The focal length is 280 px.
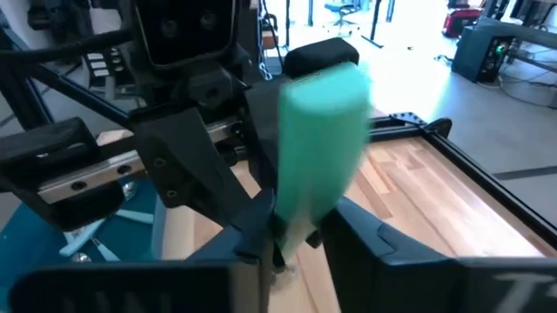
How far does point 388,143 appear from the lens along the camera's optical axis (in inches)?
24.05

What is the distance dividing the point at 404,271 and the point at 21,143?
15.6 centimetres

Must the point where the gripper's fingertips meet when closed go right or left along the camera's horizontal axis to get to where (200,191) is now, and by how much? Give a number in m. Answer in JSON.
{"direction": "left", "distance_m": 0.047}

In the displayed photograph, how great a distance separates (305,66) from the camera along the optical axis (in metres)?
0.163

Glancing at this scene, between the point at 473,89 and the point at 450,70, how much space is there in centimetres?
60.9

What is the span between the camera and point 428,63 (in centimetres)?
372.4

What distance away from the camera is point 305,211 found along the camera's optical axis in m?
0.079

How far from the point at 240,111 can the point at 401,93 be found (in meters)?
3.185

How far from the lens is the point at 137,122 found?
120 millimetres

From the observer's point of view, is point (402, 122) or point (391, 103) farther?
point (391, 103)

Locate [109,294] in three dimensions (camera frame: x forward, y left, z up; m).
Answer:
(0.034, 0.021, -0.017)

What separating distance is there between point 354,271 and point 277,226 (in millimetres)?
27

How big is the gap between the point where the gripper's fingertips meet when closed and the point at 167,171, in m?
0.066

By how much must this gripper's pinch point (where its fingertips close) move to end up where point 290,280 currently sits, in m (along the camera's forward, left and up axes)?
(0.249, -0.006, -0.138)

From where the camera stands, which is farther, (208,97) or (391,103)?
(391,103)

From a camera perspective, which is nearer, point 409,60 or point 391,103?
point 391,103

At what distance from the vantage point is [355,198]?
1.563 ft

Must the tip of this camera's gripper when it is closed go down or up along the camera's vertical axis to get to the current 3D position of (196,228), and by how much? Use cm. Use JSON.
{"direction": "down", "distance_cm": 9.0}

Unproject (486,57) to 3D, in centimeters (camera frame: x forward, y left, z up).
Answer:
(306.9, -228.3, 108.4)

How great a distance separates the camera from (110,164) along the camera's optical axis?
13.4cm

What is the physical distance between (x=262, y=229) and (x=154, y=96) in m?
0.103

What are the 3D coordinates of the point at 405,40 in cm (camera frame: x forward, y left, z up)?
(428.1, -194.3, 177.1)

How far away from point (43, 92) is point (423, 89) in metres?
3.304

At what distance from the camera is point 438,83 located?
10.353 ft

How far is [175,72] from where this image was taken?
14.1 centimetres

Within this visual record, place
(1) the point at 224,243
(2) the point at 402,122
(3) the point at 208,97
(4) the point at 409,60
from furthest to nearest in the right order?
1. (4) the point at 409,60
2. (2) the point at 402,122
3. (3) the point at 208,97
4. (1) the point at 224,243

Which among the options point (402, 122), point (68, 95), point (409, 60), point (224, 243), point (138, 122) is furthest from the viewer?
point (409, 60)
